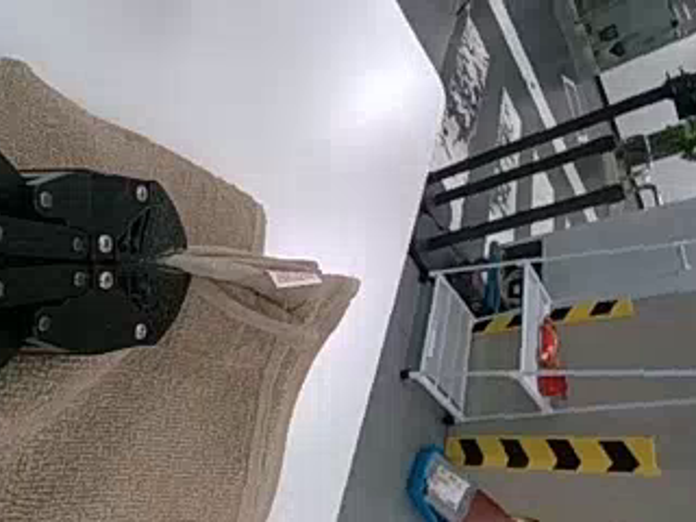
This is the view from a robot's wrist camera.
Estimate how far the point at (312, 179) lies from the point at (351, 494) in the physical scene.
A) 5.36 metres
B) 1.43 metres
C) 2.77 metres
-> B)
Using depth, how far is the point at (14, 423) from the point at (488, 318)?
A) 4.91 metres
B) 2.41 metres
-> B)
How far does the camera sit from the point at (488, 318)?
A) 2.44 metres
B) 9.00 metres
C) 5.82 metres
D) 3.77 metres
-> A)
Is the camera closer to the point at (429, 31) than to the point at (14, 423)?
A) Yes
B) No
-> B)
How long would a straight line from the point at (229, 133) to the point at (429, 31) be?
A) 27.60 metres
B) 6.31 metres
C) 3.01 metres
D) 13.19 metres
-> C)
